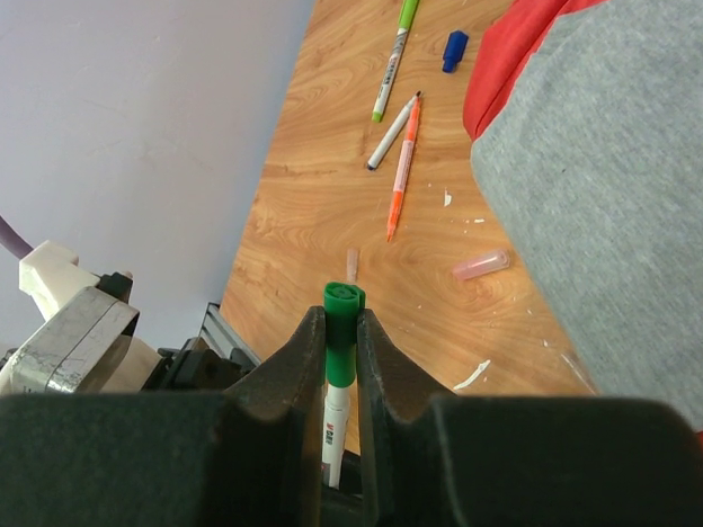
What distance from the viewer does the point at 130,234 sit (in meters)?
0.721

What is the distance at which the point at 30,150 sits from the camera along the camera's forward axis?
0.636m

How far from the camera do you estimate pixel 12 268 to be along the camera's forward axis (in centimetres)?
64.3

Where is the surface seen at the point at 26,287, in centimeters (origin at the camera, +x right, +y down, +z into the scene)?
(-13.4, 1.0, 17.8)

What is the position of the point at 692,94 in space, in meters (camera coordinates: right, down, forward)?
(0.138, -0.069, 0.177)

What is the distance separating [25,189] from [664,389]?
785mm

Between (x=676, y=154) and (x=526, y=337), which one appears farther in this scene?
(x=526, y=337)

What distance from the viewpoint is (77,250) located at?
68.7 cm

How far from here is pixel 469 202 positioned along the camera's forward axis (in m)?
0.322

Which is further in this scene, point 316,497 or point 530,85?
point 530,85

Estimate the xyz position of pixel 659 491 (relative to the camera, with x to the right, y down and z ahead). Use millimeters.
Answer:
(21, 16, 30)

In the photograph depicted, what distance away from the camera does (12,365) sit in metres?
0.143

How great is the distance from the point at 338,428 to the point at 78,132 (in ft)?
2.271

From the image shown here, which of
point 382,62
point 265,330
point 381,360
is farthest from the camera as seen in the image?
point 265,330

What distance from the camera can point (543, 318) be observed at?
24.9 centimetres

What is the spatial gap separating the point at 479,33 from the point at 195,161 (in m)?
0.541

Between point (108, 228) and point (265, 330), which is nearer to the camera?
point (265, 330)

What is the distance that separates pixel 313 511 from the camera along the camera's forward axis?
0.098m

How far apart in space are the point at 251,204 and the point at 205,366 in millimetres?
635

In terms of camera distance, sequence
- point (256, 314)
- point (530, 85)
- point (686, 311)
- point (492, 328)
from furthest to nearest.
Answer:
point (256, 314)
point (492, 328)
point (530, 85)
point (686, 311)

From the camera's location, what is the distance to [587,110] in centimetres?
21.5

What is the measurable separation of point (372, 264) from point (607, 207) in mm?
231

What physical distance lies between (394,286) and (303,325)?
249 millimetres
